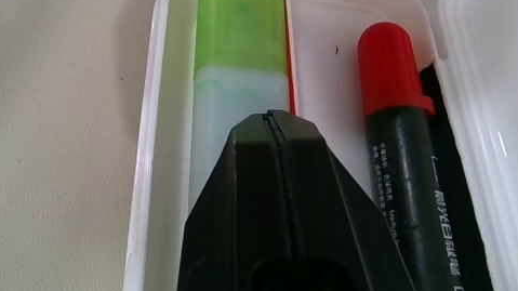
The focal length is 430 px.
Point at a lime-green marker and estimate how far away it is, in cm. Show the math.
Pixel: (241, 80)
Endpoints: (193, 88), (288, 91)
Size in the image = sqrt((288 - 193)^2 + (91 - 88)^2) = 95 px
Physical size ≈ 2.5 cm
Distance = focal length * physical size / size in the image = 430 * 2.5 / 95 = 11.3 cm
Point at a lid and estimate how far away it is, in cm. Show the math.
Pixel: (241, 21)
Endpoints: (197, 20), (283, 20)
Size in the image = 283 - 197 = 86 px
Physical size ≈ 2.5 cm
Distance = focal length * physical size / size in the image = 430 * 2.5 / 86 = 12.5 cm
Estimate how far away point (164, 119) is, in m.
0.113
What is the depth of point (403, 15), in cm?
14.4
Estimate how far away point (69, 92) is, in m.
0.121
